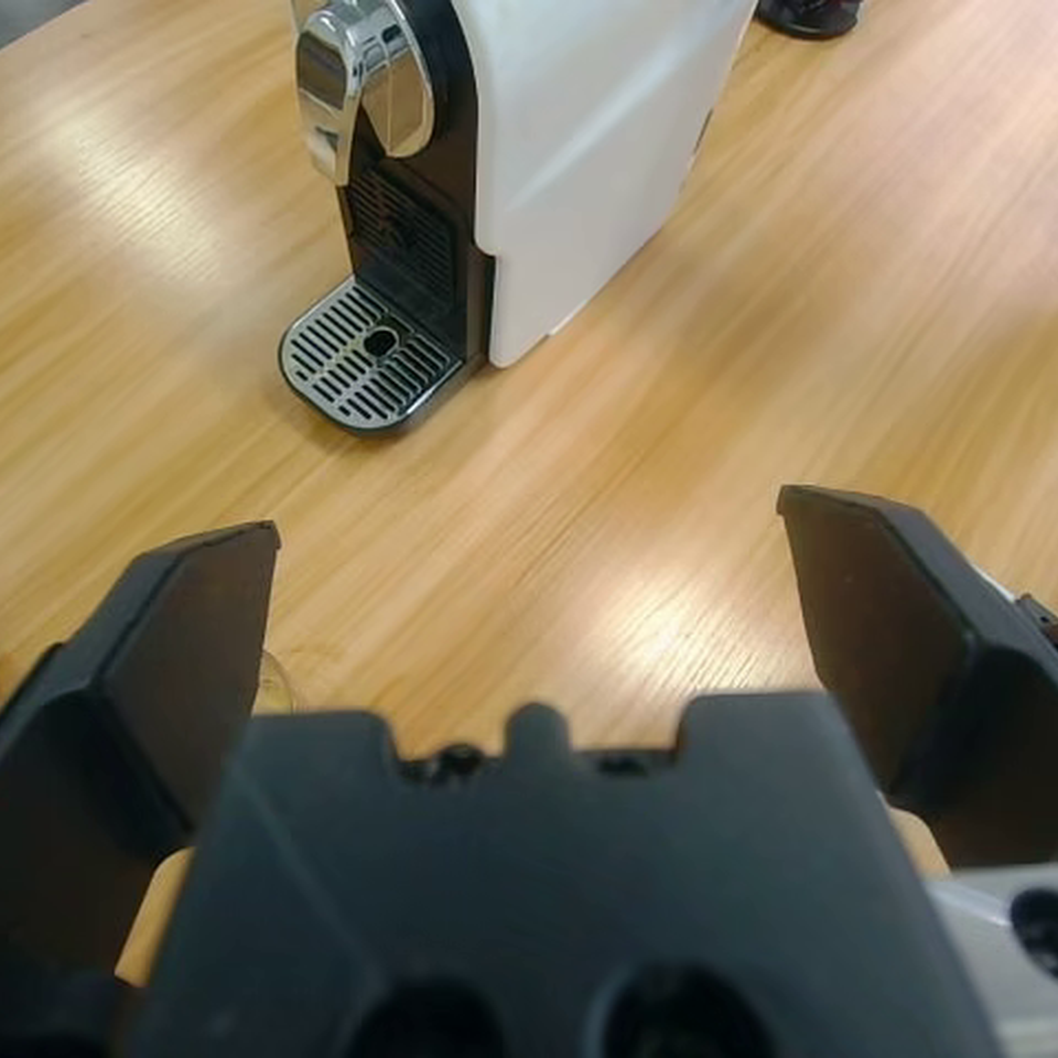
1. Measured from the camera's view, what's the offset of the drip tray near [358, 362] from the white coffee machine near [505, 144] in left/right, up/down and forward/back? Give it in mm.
left: 82 mm, then down: 43 mm, then forward: 116 mm
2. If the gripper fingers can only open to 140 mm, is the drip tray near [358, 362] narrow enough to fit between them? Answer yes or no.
yes
